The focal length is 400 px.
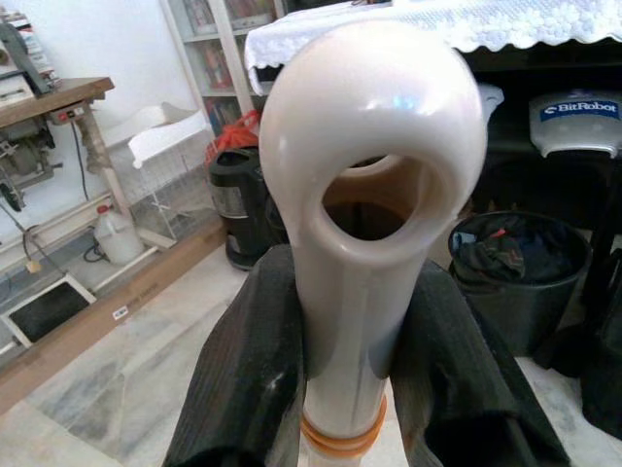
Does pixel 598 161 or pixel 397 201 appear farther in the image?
pixel 598 161

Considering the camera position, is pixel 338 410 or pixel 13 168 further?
pixel 13 168

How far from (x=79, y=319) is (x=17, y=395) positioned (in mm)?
248

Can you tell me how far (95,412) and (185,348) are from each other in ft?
0.88

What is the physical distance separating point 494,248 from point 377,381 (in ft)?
3.04

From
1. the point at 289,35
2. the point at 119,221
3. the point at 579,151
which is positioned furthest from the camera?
the point at 119,221

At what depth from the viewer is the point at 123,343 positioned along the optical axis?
3.982ft

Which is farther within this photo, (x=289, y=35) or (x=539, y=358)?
(x=289, y=35)

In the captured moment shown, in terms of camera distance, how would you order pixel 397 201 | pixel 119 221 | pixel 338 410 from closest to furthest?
pixel 397 201 < pixel 338 410 < pixel 119 221

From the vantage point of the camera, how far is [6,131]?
3.872 feet

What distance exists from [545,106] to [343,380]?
42.78 inches

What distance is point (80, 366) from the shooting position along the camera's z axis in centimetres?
117.9

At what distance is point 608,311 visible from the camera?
75.4 cm

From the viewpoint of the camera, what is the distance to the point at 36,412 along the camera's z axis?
1.08 metres

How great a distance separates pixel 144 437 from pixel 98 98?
1.05m

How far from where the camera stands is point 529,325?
2.948 ft

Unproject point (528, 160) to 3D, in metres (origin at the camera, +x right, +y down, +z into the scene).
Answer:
(0.504, -0.170, 0.931)

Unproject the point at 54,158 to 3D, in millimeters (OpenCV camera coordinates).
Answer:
(-982, -277, 1471)

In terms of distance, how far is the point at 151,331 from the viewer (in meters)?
1.24

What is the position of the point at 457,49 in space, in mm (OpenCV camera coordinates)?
(348, -449, 964)

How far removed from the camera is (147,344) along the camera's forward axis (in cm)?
119.2

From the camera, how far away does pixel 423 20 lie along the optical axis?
0.97 m

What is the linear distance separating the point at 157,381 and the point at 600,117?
127.6 cm
